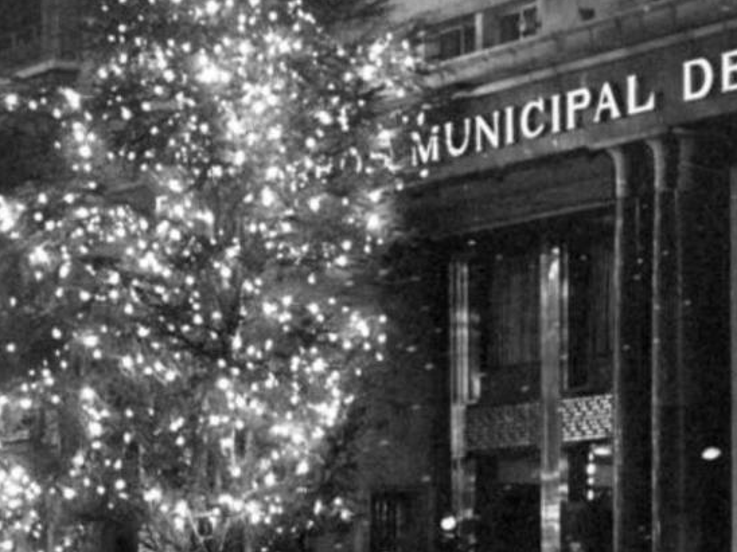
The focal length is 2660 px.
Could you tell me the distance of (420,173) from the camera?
142ft

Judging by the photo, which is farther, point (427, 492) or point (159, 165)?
point (427, 492)

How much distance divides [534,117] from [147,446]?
806 cm

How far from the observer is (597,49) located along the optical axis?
3968 cm

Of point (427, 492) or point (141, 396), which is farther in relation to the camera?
point (427, 492)

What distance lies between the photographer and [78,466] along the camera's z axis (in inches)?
1547

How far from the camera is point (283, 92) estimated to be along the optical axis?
3818cm

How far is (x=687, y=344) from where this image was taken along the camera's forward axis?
38647 millimetres

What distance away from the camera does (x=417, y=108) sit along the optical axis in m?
42.2

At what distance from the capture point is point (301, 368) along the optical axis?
3841 centimetres

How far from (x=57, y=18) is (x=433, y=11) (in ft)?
41.2

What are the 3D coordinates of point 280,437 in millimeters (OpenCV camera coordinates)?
(-1268, 2324, 38290)

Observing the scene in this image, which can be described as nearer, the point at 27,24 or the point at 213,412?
the point at 213,412

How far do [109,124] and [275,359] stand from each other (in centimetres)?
426

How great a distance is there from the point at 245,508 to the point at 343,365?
2800 mm

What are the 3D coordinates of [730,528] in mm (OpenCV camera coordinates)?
(5231, 3652, 38560)

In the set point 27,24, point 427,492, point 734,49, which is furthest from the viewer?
point 27,24

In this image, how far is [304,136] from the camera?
38715mm

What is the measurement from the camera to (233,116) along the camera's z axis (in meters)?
37.8

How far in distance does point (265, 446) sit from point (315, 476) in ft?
3.32

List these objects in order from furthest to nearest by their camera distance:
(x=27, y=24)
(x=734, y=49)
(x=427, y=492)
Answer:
(x=27, y=24) > (x=427, y=492) > (x=734, y=49)

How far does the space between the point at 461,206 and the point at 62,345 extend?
7147 millimetres

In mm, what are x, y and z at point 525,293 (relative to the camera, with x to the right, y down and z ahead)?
(2593, 290, 44194)
